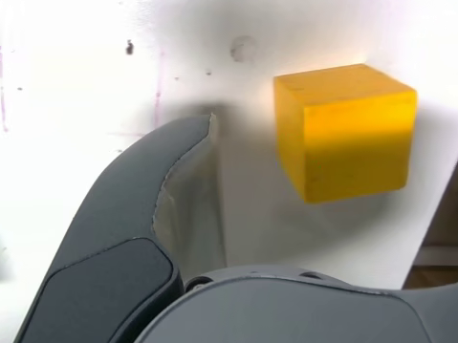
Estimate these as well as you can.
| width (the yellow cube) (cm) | 5 |
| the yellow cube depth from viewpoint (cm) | 13 |
